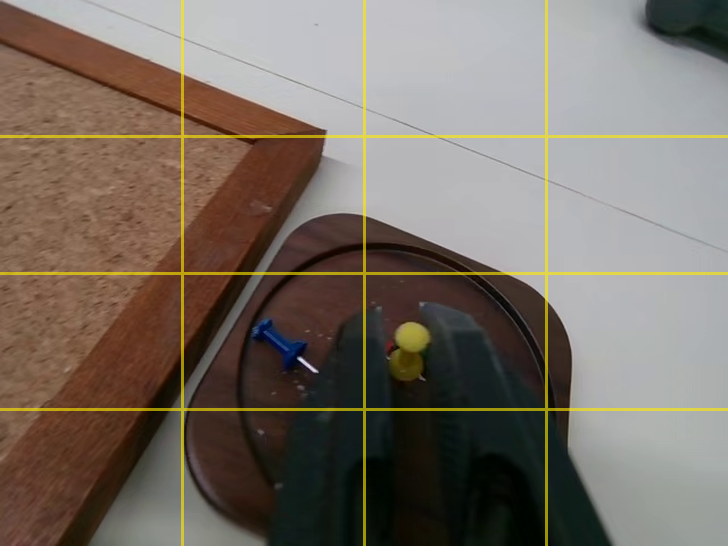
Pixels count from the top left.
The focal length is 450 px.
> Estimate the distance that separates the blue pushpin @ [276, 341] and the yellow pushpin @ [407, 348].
3.7 centimeters
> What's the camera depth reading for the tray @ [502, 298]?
13.6 centimeters
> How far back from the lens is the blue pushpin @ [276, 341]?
11.2 centimeters
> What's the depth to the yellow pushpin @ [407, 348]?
9.1 centimeters
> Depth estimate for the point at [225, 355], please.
10.8 centimeters
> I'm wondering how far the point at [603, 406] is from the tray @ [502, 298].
4.6 centimeters
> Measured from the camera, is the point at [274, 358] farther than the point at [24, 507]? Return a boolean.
true
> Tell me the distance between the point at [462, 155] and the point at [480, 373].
14.3 centimeters
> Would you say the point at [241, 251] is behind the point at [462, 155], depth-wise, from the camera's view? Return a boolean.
false
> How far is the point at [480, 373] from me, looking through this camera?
7.2 centimeters
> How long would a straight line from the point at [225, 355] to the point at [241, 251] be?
2.9 centimeters
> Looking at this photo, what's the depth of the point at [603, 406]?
13.6 centimeters
